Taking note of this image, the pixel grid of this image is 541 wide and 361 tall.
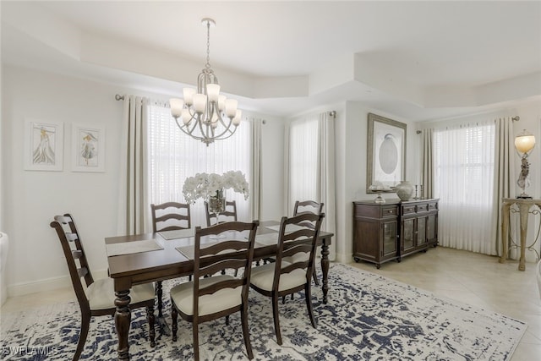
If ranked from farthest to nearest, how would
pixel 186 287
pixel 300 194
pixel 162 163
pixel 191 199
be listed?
pixel 300 194 > pixel 162 163 > pixel 191 199 > pixel 186 287

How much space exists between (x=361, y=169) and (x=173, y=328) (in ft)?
11.5

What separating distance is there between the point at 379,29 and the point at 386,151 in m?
2.52

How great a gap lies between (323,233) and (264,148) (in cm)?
261

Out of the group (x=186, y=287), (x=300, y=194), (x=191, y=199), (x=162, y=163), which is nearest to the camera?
(x=186, y=287)

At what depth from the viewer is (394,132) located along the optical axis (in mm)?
4934

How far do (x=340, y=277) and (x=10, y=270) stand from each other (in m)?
3.92

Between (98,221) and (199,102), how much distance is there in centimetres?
228

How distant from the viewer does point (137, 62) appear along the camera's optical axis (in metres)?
3.11

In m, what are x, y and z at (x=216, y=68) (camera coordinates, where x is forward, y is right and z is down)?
(3.67, -0.77, -1.61)

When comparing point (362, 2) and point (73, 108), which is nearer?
point (362, 2)

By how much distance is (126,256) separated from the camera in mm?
1919

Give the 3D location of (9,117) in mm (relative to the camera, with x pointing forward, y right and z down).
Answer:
(2859, -2915, -699)

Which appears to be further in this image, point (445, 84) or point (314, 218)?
point (445, 84)

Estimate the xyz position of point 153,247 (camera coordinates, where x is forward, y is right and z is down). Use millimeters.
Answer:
(2172, -994, 567)

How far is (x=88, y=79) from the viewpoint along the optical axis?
3264 millimetres

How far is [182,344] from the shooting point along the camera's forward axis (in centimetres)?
203

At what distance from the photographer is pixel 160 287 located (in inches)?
93.0

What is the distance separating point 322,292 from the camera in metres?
2.89

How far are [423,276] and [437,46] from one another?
299cm

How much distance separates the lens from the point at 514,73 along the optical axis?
12.5 feet

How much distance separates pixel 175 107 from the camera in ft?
8.24

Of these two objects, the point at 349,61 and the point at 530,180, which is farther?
the point at 530,180
